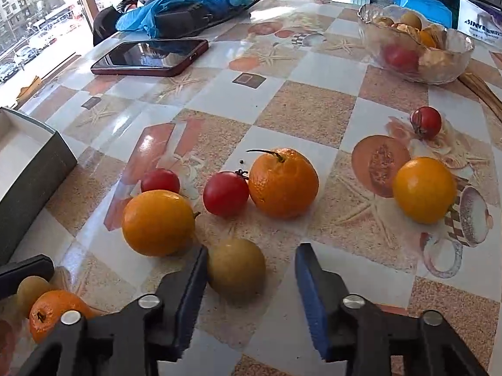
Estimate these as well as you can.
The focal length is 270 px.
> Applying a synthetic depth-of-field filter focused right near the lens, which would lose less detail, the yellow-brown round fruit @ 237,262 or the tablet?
The yellow-brown round fruit.
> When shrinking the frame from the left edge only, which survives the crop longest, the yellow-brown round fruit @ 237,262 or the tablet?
The yellow-brown round fruit.
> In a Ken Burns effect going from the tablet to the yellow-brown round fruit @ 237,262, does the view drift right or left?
Right.
